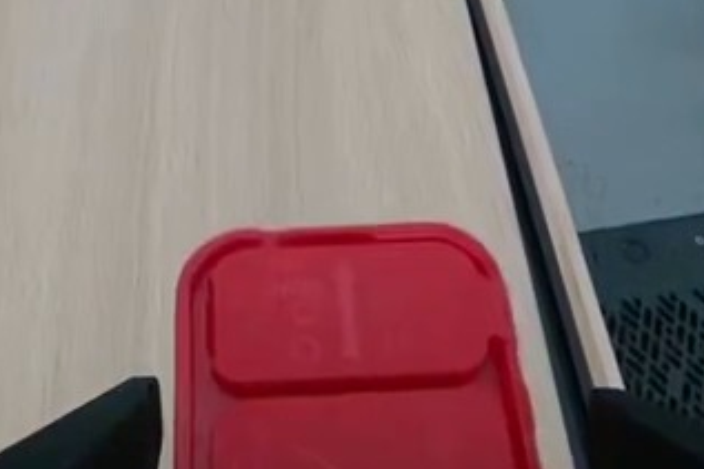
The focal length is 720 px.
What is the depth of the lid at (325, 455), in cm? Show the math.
True span ~ 4.4 cm
Endpoints: (176, 458), (536, 453)
Apparent span = sqrt((536 - 176)**2 + (458 - 453)**2) = 360 px
Depth = focal length * true span / apparent span = 720 * 4.4 / 360 = 8.8 cm
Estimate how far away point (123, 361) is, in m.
0.180
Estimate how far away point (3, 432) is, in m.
0.171
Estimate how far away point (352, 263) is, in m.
0.096
